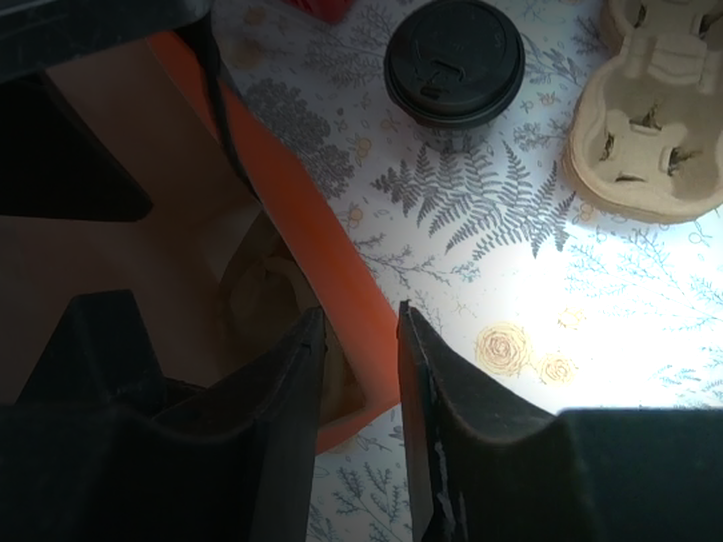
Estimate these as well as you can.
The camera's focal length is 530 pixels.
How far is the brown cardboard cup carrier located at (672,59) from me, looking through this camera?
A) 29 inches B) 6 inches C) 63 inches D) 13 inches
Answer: D
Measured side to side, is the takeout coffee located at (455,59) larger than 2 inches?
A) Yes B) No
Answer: A
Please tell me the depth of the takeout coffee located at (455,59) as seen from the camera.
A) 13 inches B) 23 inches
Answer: A
